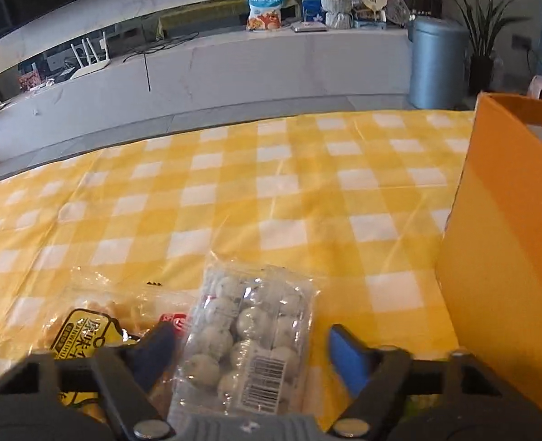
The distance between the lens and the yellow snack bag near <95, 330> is 14.7 cm.
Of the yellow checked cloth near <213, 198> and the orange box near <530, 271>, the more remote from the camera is the yellow checked cloth.
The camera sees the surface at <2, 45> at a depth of 128.2 cm.
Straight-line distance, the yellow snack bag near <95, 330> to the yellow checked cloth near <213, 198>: 14.5 cm.
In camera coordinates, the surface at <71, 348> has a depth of 13.6 cm.
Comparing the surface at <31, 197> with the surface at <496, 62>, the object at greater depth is the surface at <496, 62>.
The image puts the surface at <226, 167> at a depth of 29.8 cm.
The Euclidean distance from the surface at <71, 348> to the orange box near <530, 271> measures 19.9 cm.
